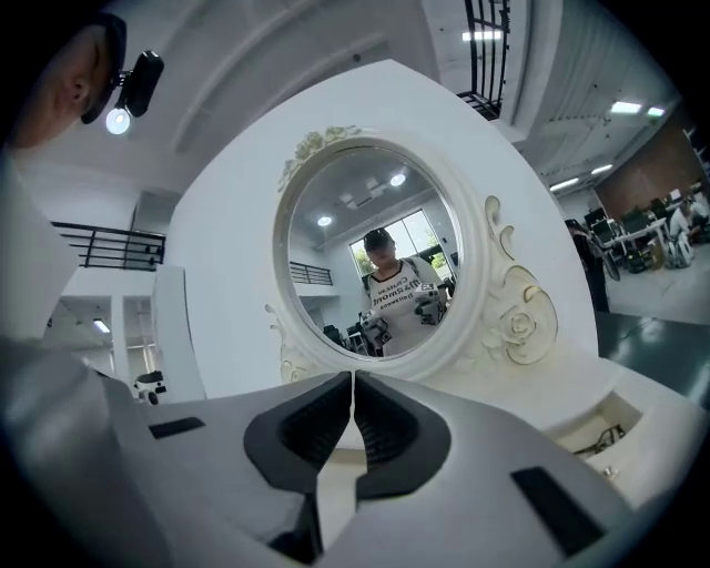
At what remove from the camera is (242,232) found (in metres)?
0.53

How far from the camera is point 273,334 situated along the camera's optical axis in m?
0.45

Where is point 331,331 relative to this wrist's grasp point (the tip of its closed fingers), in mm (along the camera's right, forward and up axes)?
(-57, 302, -58)

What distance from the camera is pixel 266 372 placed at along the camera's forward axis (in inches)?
18.26

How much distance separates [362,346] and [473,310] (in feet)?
0.79

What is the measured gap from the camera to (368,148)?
363mm

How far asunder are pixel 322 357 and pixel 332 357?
0.02 m

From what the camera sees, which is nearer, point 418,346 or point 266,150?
point 418,346

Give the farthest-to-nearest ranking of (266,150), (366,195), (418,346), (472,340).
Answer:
(266,150), (366,195), (418,346), (472,340)

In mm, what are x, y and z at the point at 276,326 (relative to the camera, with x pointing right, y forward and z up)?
(-223, 435, -111)

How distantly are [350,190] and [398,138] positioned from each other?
18.0cm

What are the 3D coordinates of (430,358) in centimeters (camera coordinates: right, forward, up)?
(13.0, 26.5, -12.6)

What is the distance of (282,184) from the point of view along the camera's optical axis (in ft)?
1.43

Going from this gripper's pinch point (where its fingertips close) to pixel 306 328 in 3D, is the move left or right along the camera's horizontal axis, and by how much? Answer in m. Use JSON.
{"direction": "left", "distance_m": 0.119}

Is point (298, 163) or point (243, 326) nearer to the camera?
point (298, 163)

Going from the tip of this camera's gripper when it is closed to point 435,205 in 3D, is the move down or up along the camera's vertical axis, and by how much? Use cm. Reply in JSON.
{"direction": "up", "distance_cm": 22.1}

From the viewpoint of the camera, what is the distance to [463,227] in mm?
252

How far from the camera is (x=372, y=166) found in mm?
378

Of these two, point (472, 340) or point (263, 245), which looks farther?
point (263, 245)

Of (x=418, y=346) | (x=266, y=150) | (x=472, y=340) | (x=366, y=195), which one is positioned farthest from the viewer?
(x=266, y=150)

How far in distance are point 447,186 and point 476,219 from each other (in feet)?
0.27

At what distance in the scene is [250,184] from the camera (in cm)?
53.8

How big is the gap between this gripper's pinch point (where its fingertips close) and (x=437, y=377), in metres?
0.25

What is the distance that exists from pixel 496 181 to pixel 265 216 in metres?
0.61

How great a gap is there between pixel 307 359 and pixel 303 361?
0.060ft

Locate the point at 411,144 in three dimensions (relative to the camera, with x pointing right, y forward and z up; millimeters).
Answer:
(118, 288, 309)

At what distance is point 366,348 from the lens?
0.36 meters
